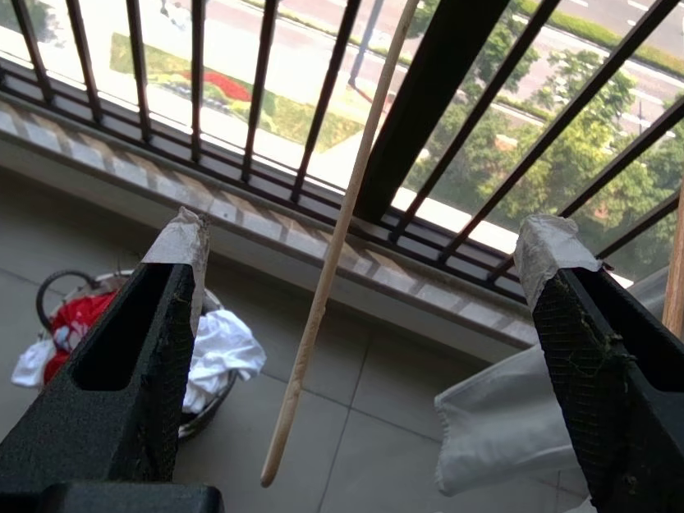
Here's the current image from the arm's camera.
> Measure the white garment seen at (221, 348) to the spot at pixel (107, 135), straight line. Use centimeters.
59.6 cm.
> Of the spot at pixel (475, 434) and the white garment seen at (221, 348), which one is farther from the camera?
The white garment seen at (221, 348).
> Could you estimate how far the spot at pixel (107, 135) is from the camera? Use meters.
1.234 m.
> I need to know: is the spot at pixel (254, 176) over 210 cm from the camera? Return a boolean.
False
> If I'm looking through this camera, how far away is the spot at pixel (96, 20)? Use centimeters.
101.0 cm.
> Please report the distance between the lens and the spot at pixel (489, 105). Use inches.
35.1 in.
